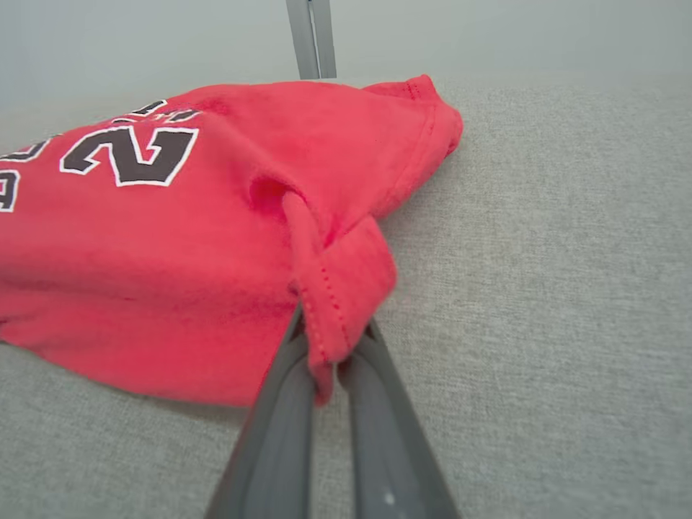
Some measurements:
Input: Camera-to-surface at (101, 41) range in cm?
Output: 67.6
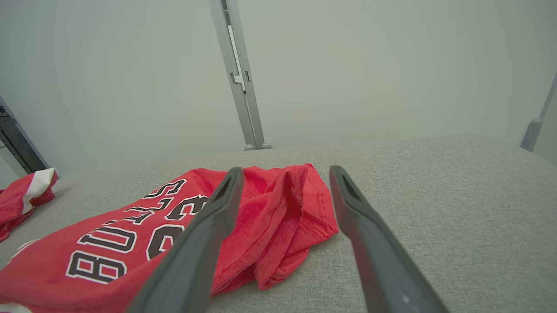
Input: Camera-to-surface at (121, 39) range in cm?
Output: 67.9
